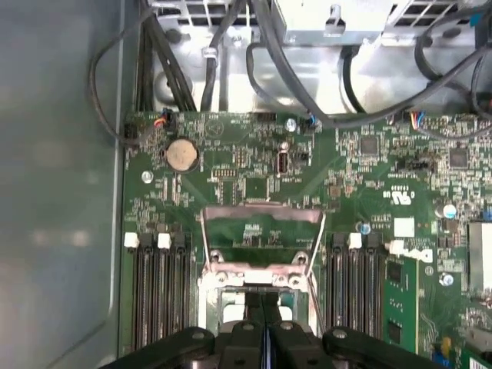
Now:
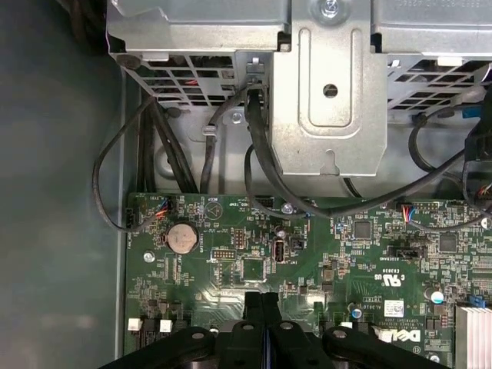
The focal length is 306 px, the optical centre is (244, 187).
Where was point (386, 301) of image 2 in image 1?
[396, 220]
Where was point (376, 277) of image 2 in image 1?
[384, 194]
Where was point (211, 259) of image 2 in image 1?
[212, 178]
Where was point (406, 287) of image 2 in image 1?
[416, 205]
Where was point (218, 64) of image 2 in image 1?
out of view
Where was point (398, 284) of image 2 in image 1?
[408, 201]
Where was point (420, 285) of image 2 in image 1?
[431, 203]
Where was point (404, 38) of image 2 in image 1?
out of view
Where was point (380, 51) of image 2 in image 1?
out of view
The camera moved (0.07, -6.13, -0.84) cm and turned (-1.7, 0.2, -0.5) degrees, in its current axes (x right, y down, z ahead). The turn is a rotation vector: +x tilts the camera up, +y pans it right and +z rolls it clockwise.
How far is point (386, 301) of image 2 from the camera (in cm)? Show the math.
Same point in image 1: (396, 220)
Lens distortion: small
With the camera's turn undone = (396, 220) rotated by (1.7, -0.2, 0.5) degrees = (394, 212)
Parallax in y = 212 - 301 = -89 px
Pixels from centre = 212 - 187 = 25 px
Depth = (focal length * move down - pixels from centre * move ahead) / parallax = (306 * (-6.13) - 25 * (-0.84)) / (-89) = (-1875.78 - (-21)) / (-89) = -1854.78 / (-89) = 20.8 cm
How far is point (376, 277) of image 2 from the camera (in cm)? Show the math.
Same point in image 1: (384, 194)
Lens distortion: small
With the camera's turn undone = (384, 194) rotated by (1.7, -0.2, 0.5) degrees = (383, 186)
Parallax in y = 186 - 277 = -91 px
Pixels from centre = 186 - 187 = -1 px
Depth = (focal length * move down - pixels from centre * move ahead) / parallax = (306 * (-6.13) - (-1) * (-0.84)) / (-91) = (-1875.78 - 0.84) / (-91) = -1876.62 / (-91) = 20.6 cm
